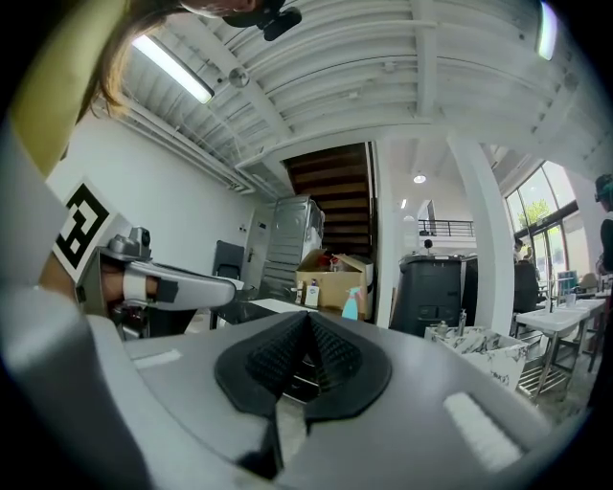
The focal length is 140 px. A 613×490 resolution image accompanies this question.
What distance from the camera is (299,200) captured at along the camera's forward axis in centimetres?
168.7

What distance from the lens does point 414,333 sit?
93.2 centimetres

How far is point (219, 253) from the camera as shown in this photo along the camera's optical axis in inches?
93.82

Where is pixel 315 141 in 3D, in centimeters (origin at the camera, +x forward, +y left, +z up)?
(156.6, -8.6, 124.8)

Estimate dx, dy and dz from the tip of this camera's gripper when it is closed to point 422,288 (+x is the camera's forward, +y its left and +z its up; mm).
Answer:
(907, -976, -337)

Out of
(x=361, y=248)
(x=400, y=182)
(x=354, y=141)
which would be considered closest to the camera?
(x=354, y=141)

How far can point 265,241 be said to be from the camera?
355.4 cm

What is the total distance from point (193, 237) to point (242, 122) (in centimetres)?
198.3

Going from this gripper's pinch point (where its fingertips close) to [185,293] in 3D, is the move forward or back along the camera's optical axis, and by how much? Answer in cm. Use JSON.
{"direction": "back", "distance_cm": 2.4}

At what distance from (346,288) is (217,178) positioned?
2862 millimetres

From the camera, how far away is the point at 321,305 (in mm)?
1052

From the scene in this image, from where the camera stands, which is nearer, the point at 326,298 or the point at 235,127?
the point at 326,298

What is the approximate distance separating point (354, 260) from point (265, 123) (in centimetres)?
207.1

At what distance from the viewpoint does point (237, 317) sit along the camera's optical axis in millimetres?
729

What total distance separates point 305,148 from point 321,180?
22.84 inches

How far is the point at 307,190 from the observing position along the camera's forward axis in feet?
7.981

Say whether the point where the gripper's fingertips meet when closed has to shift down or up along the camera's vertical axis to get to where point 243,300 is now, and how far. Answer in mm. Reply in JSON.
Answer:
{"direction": "down", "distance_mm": 323}

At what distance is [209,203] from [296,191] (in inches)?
64.68

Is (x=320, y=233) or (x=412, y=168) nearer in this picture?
(x=320, y=233)

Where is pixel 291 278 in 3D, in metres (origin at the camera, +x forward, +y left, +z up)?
(1.492, 0.178, -0.383)

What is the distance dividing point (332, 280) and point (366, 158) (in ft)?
5.595

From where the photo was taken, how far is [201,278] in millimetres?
96

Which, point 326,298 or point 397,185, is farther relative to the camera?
point 397,185

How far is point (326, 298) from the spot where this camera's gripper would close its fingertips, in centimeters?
101.5

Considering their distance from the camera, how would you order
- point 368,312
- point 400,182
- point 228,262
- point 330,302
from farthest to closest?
point 400,182, point 228,262, point 368,312, point 330,302

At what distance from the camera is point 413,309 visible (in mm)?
1010

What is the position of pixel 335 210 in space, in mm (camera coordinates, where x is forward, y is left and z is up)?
(2482, -476, 573)
